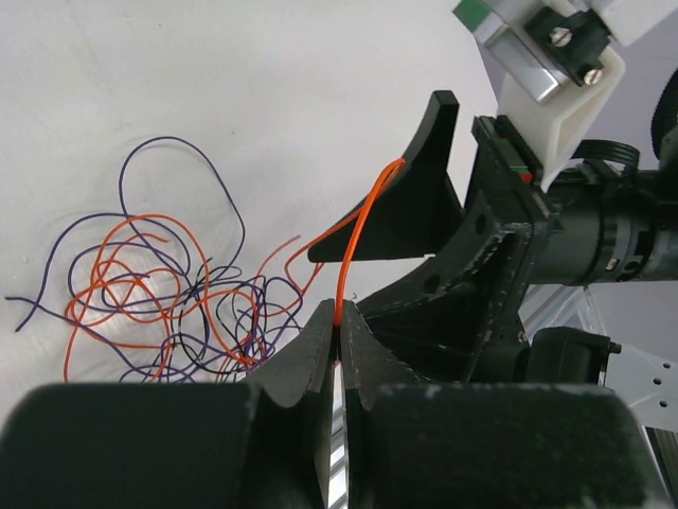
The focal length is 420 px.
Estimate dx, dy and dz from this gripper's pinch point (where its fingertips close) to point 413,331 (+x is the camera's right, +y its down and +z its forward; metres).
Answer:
(0.042, 0.014, 0.043)

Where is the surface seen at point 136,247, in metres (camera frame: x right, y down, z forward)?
(-0.145, -0.012, 0.315)

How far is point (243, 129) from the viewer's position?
0.38 metres

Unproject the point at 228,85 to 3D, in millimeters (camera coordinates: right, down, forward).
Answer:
(-90, -162, 375)

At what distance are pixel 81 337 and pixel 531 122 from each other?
0.30m

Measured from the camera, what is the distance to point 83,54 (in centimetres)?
31.3

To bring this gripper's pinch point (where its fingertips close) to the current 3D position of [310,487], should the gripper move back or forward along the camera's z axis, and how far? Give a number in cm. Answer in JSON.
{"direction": "back", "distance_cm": 8.4}

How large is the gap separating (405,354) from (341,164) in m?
0.28

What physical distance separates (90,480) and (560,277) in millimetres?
202

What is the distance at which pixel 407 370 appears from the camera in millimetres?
83

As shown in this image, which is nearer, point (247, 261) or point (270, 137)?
point (247, 261)

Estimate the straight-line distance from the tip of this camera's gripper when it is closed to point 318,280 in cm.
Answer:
24.8

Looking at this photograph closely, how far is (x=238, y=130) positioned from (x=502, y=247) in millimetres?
288

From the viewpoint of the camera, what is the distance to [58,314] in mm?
284

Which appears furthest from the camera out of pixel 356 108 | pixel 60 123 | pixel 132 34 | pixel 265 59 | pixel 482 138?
pixel 356 108

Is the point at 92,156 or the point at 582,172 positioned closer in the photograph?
the point at 582,172

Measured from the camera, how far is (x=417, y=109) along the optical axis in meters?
0.51

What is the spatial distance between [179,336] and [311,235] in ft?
0.50

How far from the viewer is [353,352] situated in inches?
3.69

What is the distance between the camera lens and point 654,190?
181mm

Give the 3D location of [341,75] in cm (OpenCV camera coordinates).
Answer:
(1.5, -20.5, 44.9)

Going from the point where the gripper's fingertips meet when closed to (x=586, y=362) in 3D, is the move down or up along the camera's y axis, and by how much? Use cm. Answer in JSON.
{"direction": "down", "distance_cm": 7.5}

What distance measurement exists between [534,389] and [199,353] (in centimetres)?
32.7

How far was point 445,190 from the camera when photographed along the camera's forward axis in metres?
0.23

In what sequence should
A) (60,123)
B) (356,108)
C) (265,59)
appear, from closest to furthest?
(60,123)
(265,59)
(356,108)

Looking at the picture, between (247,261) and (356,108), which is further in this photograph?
(356,108)

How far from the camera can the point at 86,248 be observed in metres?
0.30
